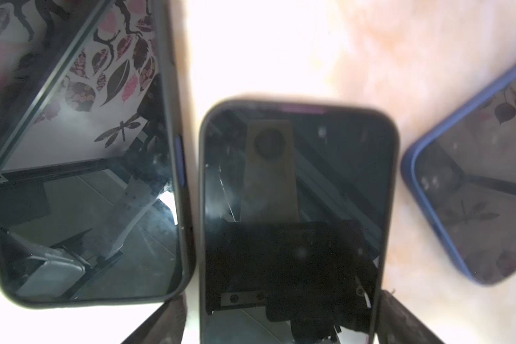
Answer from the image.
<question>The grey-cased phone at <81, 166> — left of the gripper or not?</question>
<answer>yep</answer>
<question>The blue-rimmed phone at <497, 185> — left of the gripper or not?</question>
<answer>nope</answer>
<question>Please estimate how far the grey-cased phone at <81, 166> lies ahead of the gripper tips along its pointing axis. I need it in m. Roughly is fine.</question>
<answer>0.01</answer>
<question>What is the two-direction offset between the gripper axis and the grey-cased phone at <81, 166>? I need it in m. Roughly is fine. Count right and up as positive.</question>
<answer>-0.07, 0.06</answer>
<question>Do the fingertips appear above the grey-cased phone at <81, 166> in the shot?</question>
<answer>nope</answer>
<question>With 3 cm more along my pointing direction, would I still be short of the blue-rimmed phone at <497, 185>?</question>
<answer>nope</answer>
